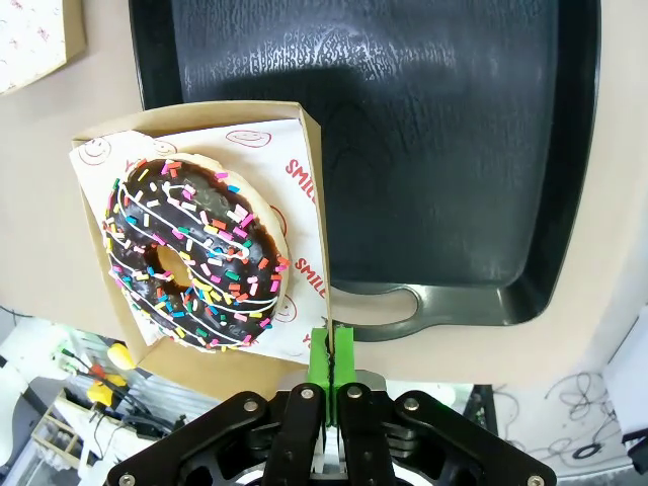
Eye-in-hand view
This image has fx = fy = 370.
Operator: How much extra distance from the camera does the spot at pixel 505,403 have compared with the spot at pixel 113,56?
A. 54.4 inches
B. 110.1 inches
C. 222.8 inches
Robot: A
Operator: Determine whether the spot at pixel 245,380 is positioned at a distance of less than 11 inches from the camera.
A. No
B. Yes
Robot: B
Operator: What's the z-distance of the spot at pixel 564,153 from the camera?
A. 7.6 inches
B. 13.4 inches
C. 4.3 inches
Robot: A
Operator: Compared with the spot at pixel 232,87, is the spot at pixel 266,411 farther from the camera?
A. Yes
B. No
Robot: B
